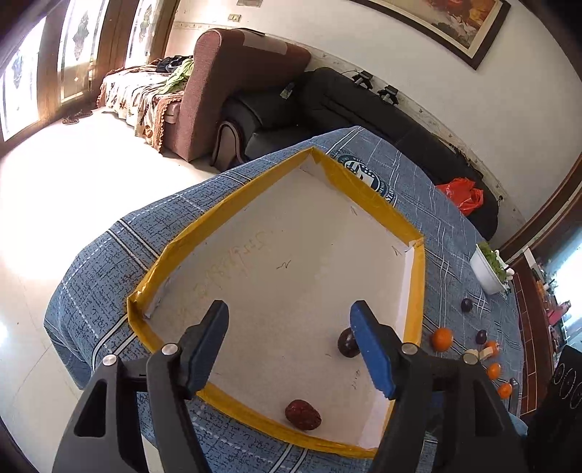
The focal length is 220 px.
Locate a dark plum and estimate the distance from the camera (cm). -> <347, 344>, 18.1 cm
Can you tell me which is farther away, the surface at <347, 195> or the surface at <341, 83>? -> surface at <341, 83>
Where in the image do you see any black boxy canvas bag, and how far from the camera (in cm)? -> No black boxy canvas bag in view.
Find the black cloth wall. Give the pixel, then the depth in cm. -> Not found.
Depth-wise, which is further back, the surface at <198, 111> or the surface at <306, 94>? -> surface at <306, 94>
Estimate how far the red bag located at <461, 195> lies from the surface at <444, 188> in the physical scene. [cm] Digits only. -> 12.2
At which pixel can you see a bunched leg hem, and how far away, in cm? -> Not in the image.
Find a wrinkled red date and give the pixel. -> <303, 415>
